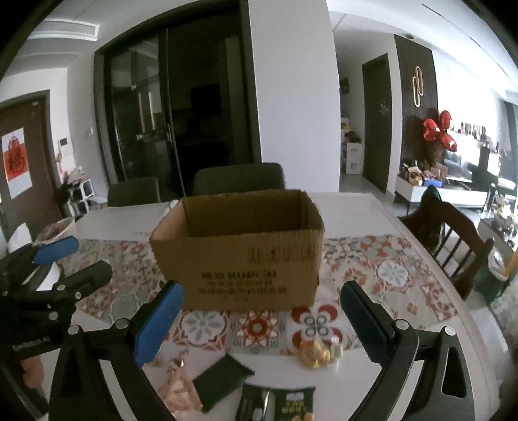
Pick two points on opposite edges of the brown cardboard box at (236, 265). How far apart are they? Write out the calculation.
Real size: about 20.1 cm
Opposite edges: (236, 193), (236, 310)
Size in pixels = 310 - 193 = 117 px
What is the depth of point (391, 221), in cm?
50.3
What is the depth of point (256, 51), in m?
1.001
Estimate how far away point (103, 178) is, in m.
1.520
